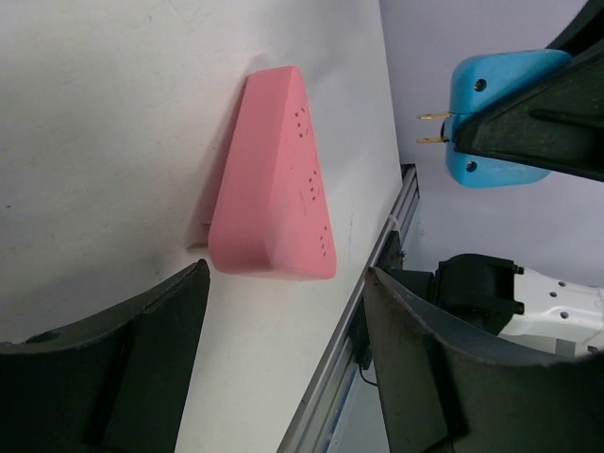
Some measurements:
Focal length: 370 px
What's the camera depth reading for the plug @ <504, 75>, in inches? 6.7in.
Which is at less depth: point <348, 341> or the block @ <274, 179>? The block @ <274, 179>.
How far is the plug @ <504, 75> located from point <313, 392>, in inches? 10.9in.
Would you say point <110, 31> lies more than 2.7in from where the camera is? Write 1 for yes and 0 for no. 1
